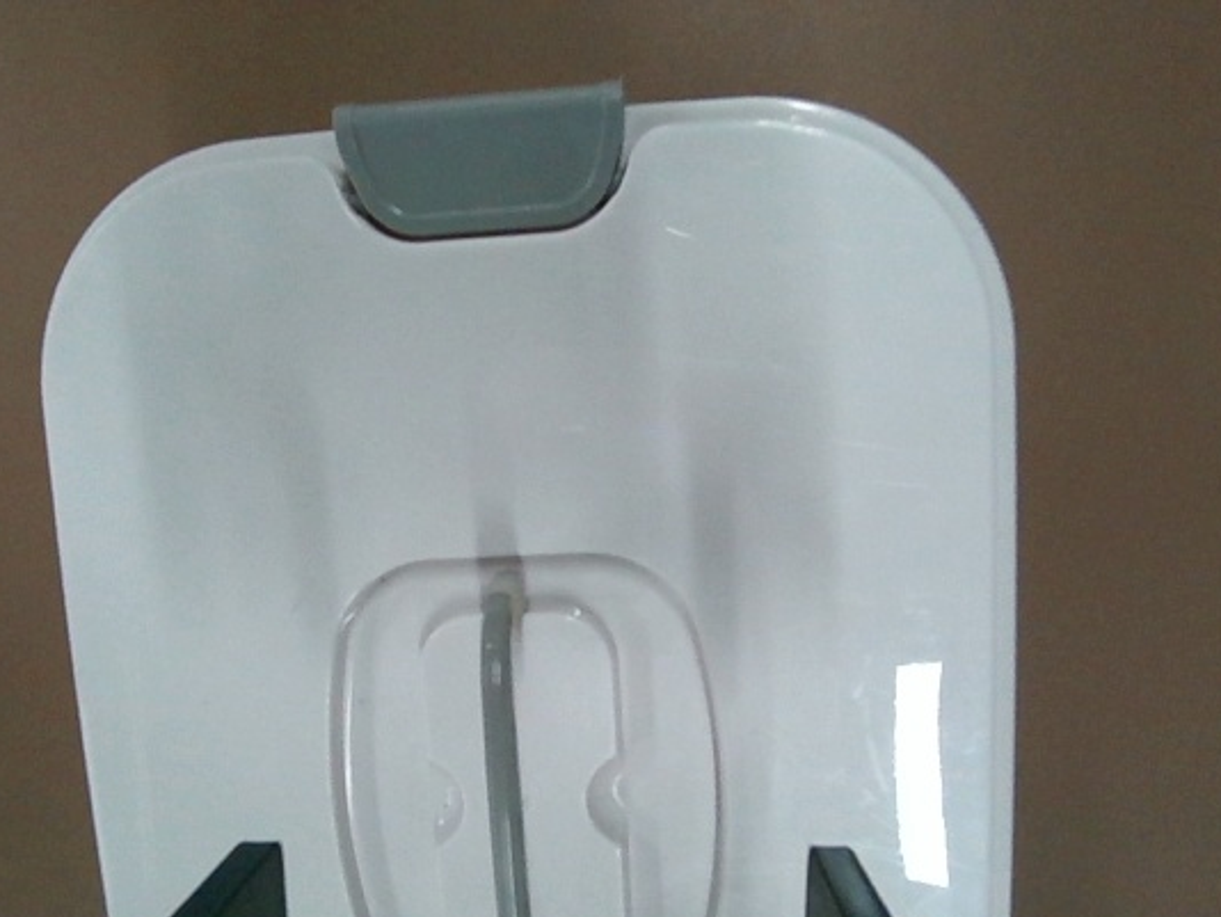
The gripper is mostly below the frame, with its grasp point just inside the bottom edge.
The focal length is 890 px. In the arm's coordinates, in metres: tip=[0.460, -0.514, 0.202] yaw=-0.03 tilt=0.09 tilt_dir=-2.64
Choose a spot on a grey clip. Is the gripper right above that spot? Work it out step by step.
Grey clip: at (520, 161)
Where the gripper would land: (576, 783)
Error right in the image ≈ -0.007 m
Error up in the image ≈ 0.144 m
Image right, in the arm's axes = (cos(yaw), sin(yaw)) = (cos(-0.03), sin(-0.03)) = (1.000, -0.030)
Image up, in the arm's axes = (-sin(yaw), cos(yaw)) = (0.030, 1.000)
Move = error right × image right + error up × image up = -0.007 × (1.000, -0.030) + 0.144 × (0.030, 1.000) = (-0.003, 0.144) m
Target = tip + move = (0.460, -0.514) + (-0.003, 0.144) = (0.457, -0.370) m
Length of the move = √((-0.003)² + 0.144²) = 0.144 m
Lined up (within 0.02 m)? 0.144 ≥ 0.02, so no
